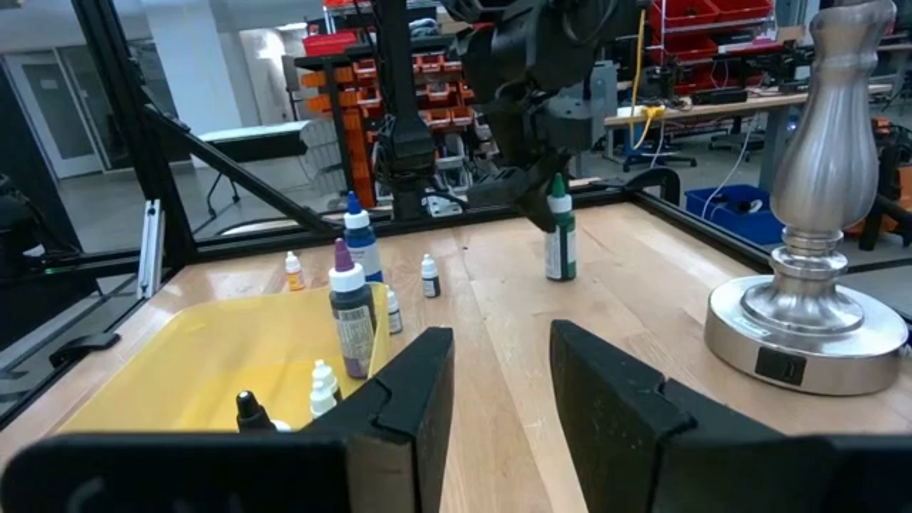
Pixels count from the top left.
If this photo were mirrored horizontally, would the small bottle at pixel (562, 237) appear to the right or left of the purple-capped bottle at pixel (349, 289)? left
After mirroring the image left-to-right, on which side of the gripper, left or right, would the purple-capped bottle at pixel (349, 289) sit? right
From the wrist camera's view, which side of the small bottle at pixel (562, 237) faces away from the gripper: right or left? right
